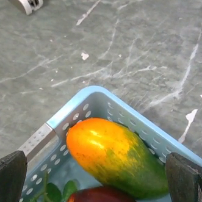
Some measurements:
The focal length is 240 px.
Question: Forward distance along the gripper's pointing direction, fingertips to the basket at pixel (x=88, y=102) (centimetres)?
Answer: 10

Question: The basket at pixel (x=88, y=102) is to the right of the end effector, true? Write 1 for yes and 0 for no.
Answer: 0

